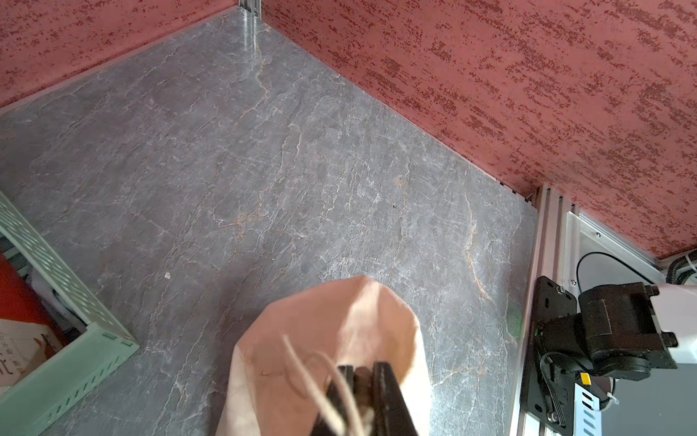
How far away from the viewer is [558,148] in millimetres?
519

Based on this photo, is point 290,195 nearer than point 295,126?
Yes

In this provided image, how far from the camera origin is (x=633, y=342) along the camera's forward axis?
26.9cm

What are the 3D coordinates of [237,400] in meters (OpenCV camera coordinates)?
(-0.078, 0.121, 0.207)

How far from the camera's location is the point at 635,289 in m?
0.291

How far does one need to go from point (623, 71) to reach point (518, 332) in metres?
0.397

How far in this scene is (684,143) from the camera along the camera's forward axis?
420 millimetres

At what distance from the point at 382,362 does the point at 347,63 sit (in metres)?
0.642

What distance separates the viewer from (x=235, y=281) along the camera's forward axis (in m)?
0.341

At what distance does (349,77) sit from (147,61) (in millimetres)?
373

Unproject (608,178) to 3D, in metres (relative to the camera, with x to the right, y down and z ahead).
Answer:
(0.491, -0.069, 0.509)

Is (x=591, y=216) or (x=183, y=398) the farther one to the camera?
(x=591, y=216)

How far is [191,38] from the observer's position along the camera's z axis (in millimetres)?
506

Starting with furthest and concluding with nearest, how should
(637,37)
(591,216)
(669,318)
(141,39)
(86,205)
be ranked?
(591,216) → (141,39) → (637,37) → (86,205) → (669,318)

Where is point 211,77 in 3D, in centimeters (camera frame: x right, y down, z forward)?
(-22.3, -21.5, 47.8)

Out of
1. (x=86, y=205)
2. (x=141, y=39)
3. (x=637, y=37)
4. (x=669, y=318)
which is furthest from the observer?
(x=141, y=39)

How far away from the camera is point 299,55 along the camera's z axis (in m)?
0.565

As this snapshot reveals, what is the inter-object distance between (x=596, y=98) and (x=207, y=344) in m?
0.644

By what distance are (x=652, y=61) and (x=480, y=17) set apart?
248 millimetres

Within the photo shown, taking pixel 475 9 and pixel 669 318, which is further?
pixel 475 9

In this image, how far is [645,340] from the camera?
26.3 cm

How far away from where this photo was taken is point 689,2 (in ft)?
1.086

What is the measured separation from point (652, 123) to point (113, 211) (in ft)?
2.523
